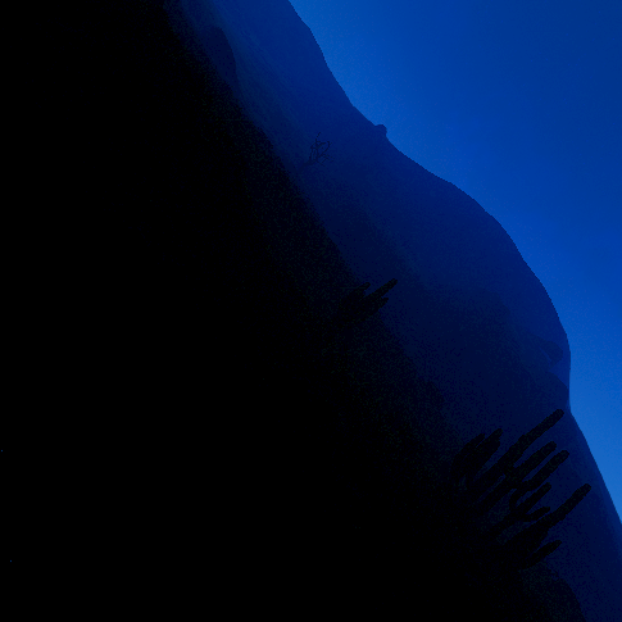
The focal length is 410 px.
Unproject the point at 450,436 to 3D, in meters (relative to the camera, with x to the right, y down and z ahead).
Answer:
(10.31, 9.18, 29.57)

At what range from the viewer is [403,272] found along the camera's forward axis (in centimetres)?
5685

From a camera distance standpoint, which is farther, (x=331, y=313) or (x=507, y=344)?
(x=507, y=344)

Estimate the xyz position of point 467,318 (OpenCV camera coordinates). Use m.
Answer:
(22.27, 1.06, 56.42)

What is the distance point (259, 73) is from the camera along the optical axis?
7268cm

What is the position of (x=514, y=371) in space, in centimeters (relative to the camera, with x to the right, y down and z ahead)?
(2706, 795, 5235)

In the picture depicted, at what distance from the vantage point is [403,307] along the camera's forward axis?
5087 cm

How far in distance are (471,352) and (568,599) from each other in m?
31.2

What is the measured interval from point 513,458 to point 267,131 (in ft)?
181

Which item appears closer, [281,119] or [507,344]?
[507,344]

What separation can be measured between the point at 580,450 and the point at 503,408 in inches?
671

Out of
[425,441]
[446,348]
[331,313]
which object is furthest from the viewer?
[446,348]

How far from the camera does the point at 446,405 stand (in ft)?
131

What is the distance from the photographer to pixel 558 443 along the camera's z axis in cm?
4887

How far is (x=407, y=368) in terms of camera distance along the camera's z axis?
3077cm

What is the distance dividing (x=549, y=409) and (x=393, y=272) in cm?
2745

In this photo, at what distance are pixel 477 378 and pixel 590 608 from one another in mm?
22467

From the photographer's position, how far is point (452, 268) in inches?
2896

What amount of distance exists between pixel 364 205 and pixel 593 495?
48085 mm

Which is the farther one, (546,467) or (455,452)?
(455,452)

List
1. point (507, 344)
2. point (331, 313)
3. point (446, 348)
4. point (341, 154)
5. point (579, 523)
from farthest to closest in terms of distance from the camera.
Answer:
1. point (341, 154)
2. point (507, 344)
3. point (446, 348)
4. point (579, 523)
5. point (331, 313)

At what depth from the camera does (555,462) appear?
47.4 feet

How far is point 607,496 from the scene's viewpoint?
59238mm
